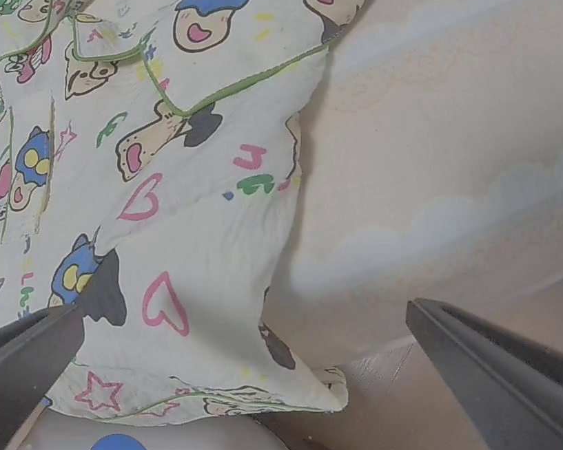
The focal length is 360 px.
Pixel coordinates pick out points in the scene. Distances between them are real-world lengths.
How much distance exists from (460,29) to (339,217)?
0.090 metres

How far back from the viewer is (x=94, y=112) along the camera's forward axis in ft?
0.541

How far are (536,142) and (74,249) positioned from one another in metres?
0.196

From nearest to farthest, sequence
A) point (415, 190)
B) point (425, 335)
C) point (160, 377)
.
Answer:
point (425, 335) → point (415, 190) → point (160, 377)

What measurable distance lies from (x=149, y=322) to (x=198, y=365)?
0.024 m

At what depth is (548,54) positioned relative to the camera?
11.2 centimetres

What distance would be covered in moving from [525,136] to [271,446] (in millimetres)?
349

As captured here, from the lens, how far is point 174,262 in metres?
0.122

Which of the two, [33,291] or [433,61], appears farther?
[33,291]

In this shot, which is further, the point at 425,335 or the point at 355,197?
the point at 355,197

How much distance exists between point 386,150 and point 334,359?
0.091 m

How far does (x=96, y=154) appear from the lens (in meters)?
0.159

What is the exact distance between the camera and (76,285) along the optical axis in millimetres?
147

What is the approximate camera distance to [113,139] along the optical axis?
6.19 inches

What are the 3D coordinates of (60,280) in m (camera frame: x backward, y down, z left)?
(-0.152, 0.031, 0.102)

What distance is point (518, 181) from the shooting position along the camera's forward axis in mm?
114

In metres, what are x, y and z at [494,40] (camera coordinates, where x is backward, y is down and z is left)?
(-0.118, -0.067, -0.087)

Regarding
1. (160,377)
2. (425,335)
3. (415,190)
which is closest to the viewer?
(425,335)

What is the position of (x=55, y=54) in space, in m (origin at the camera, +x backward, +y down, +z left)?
(-0.189, -0.108, 0.152)

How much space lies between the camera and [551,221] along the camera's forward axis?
11.3 centimetres

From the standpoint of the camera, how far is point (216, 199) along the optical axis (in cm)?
12.0
